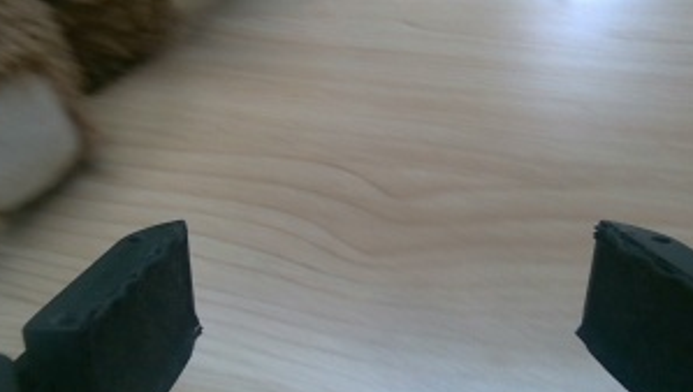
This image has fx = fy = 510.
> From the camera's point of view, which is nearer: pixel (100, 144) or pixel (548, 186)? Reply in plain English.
Checking pixel (100, 144) against pixel (548, 186), the one with less depth is pixel (548, 186).
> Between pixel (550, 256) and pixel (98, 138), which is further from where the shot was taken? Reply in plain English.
Looking at pixel (98, 138) and pixel (550, 256), the one further back is pixel (98, 138).
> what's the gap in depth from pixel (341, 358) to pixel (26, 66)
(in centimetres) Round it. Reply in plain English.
The depth gap between pixel (341, 358) and the farther pixel (26, 66) is 3 cm.
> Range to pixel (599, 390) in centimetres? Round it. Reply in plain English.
Pixel (599, 390) appears at a camera distance of 13 cm.
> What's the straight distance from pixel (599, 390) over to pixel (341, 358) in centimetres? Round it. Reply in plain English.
The real-world distance between pixel (599, 390) and pixel (341, 358) is approximately 7 cm.
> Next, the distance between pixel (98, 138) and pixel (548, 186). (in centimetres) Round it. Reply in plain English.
From pixel (98, 138) to pixel (548, 186) it is 19 cm.
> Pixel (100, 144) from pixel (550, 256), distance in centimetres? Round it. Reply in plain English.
The direct distance between pixel (100, 144) and pixel (550, 256) works out to 19 cm.
